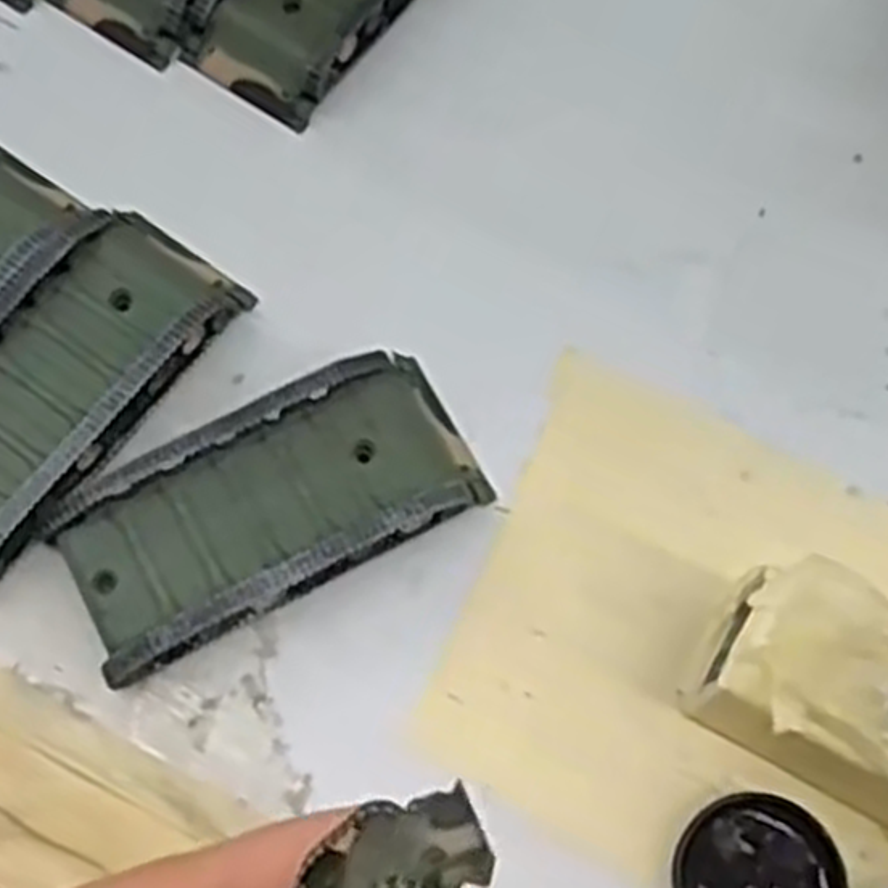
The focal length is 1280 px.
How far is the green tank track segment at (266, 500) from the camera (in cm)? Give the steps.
Endpoints: (81, 596), (447, 412)
Physical span ≈ 9.5 cm
Span in pixels = sqrt((447 - 81)^2 + (596 - 412)^2) = 410 px
Depth = focal length * physical span / span in pixels = 1280 * 9.5 / 410 = 29.7 cm
